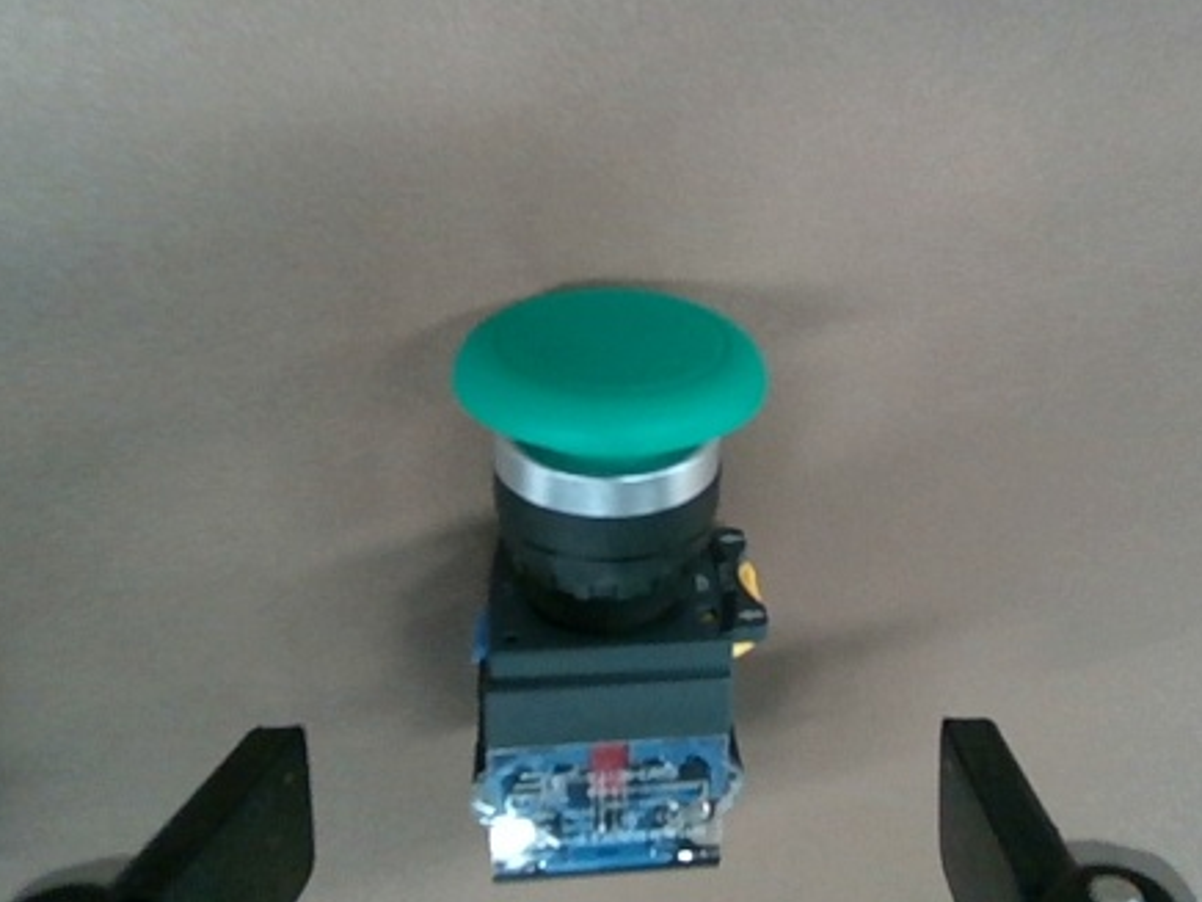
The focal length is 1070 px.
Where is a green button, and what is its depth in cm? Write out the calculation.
Pixel: (607, 379)
Edge pixels: (456, 379), (765, 379)
Apparent span = 765 - 456 = 309 px
Real span ≈ 3.7 cm
Distance = focal length * real span / apparent span = 1070 * 3.7 / 309 = 12.8 cm
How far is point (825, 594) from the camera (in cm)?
17.2
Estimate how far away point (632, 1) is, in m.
0.136
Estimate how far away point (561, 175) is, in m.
0.143
